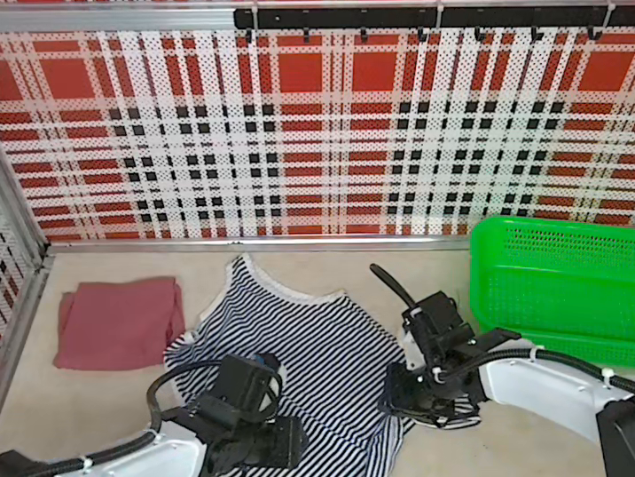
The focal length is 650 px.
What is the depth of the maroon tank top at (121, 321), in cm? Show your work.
Edges: (58, 321), (184, 321)
Physical span ≈ 21.1 cm
Span in the image = 184 - 58 = 126 px
Distance = focal length * physical span / span in the image = 650 * 21.1 / 126 = 108.8 cm
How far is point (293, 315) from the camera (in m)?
1.120
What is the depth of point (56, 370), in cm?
103.7
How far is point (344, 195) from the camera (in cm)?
122.8
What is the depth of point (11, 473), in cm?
48.2
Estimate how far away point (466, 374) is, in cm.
71.8
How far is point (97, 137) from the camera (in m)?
1.096
